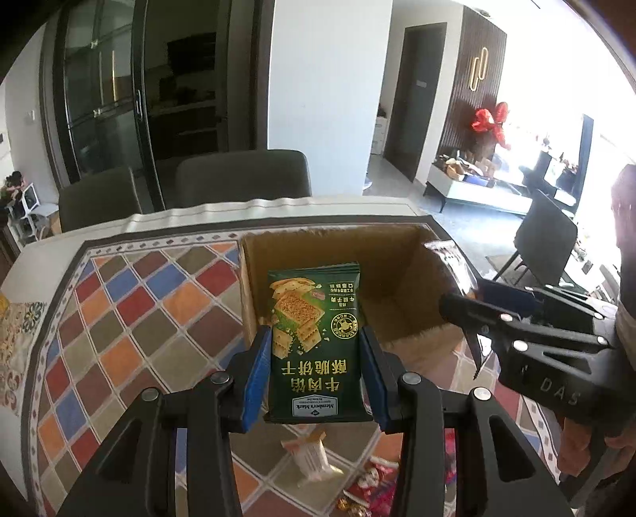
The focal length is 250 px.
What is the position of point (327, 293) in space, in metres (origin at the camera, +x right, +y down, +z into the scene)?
(0.007, 0.012, 0.127)

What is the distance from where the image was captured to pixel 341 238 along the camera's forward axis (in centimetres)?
27.2

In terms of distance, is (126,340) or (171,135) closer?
(126,340)

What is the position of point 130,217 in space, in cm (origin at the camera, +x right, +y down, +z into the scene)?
(-50.5, -14.6, 52.1)

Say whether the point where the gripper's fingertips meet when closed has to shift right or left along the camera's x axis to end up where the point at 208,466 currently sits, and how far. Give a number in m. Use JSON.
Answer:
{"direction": "left", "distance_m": 0.026}

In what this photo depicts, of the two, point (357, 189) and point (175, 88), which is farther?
point (175, 88)

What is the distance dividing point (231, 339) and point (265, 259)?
139 millimetres

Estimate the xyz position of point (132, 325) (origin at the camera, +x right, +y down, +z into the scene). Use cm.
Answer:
(-29.6, 8.9, 31.0)

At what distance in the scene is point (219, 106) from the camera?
1157 millimetres

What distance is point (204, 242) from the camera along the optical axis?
1.530 ft

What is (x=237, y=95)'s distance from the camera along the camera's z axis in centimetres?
107.0

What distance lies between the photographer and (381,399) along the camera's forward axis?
2.93 inches

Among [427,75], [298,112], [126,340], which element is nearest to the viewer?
[126,340]

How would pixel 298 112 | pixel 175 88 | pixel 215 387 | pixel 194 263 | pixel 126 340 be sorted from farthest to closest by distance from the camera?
pixel 175 88, pixel 298 112, pixel 194 263, pixel 126 340, pixel 215 387

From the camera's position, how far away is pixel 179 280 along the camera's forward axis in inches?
15.33

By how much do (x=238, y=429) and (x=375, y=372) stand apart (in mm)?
55

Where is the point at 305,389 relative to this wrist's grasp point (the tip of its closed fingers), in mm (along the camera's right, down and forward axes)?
(-4, 21, -25)

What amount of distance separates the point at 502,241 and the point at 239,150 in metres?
2.511

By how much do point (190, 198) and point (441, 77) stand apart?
2633mm

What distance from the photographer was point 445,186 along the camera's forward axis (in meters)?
2.023

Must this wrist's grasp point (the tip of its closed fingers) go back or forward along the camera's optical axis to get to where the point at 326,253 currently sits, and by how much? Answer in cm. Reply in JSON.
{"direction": "forward", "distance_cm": 15.2}

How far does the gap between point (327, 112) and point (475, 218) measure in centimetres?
204.2

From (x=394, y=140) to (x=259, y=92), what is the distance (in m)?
2.699

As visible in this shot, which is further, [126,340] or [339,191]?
[339,191]

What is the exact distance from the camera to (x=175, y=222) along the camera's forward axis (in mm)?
512

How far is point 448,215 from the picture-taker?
7.107ft

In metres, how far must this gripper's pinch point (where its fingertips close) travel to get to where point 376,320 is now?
0.244
